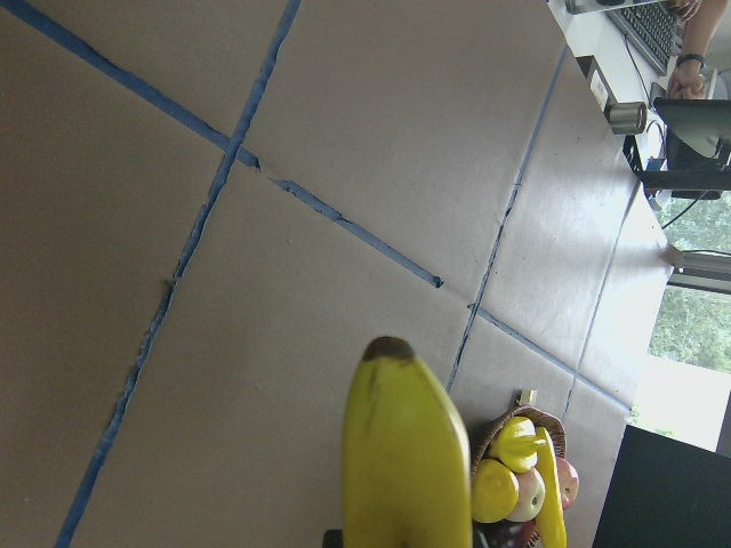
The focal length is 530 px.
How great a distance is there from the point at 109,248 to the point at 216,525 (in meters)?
0.25

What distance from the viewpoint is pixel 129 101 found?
0.34 metres

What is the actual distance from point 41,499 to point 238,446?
0.15m

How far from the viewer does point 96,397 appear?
13.86 inches

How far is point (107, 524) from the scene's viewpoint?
371 mm

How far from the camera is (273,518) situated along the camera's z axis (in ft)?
1.59

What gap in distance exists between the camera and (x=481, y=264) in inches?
26.46

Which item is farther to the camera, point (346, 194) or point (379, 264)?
point (379, 264)

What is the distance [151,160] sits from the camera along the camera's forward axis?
1.159 feet

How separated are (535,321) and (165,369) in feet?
1.92

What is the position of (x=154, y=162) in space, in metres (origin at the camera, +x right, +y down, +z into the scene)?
(-0.141, -0.076, 0.355)

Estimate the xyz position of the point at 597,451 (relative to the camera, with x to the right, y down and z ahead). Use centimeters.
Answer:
(49.3, 37.2, 112.9)

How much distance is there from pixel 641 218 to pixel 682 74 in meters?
0.58

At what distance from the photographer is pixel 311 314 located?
1.570ft

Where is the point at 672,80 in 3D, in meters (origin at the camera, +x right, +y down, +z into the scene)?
(0.813, -0.523, 1.406)

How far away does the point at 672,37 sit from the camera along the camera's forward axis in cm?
133.9

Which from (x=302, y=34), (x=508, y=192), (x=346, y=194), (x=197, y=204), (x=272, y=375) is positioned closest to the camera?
(x=197, y=204)

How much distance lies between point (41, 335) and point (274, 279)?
17.4cm

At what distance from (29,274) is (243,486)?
0.814 feet

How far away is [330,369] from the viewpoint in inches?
19.96

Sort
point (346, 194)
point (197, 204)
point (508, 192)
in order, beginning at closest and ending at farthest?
point (197, 204)
point (346, 194)
point (508, 192)

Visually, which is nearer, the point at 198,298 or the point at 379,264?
the point at 198,298

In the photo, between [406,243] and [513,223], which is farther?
[513,223]
